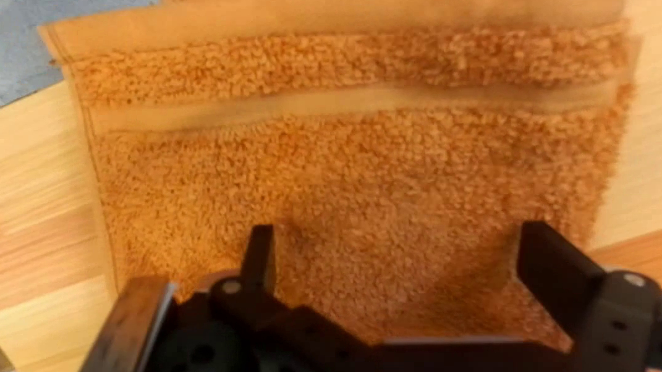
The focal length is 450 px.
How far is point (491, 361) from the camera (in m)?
0.087
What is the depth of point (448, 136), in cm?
14.9
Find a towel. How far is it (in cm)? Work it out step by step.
Position in the image: (362, 177)
Edges: (91, 156), (619, 156)
Size in the image = 619 - 91 = 528 px
True size ≈ 17.9 cm
Distance from the camera = focal length · true size / size in the image = 450 · 17.9 / 528 = 15.3 cm
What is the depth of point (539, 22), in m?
0.136
